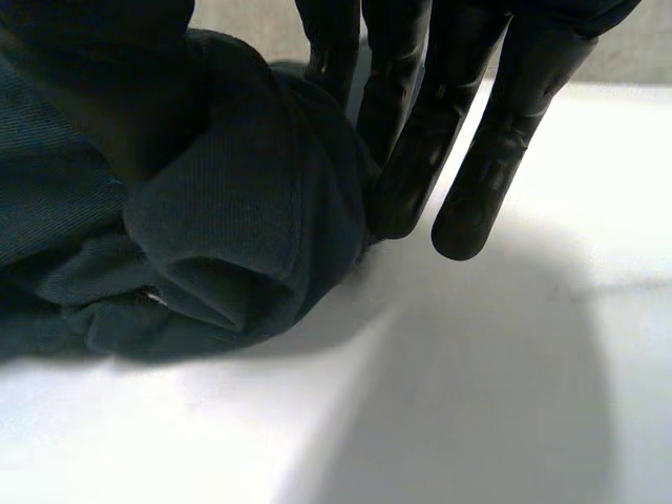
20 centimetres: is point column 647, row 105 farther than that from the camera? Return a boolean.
true
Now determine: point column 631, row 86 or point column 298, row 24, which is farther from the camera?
point column 298, row 24
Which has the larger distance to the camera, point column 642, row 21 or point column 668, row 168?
point column 642, row 21
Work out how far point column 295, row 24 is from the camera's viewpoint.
68.8 centimetres
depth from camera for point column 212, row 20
76.3 centimetres
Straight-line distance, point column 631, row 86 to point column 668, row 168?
35.3 centimetres
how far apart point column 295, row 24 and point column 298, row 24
0.7 centimetres
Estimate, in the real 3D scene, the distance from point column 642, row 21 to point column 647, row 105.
17.1 centimetres
